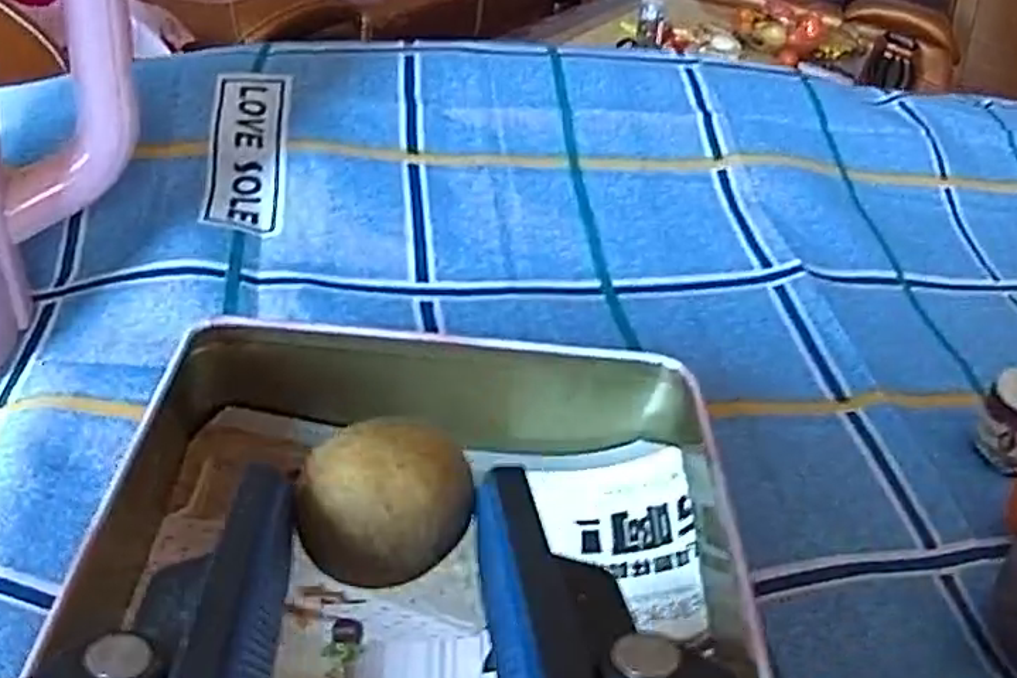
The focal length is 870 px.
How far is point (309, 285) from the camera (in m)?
0.35
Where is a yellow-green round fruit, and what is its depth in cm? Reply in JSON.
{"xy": [386, 484], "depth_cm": 11.7}
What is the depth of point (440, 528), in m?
0.12
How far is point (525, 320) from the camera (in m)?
0.34
